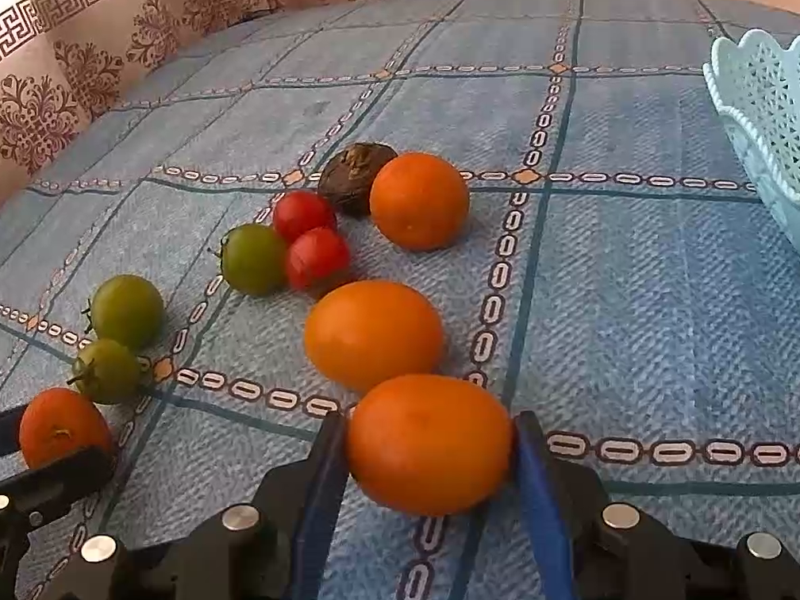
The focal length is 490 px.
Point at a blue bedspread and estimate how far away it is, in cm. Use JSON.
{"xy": [623, 290], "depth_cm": 16.3}
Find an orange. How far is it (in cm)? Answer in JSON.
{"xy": [429, 440], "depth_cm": 10.5}
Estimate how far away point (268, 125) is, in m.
0.306
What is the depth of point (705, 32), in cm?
30.1
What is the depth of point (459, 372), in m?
0.155
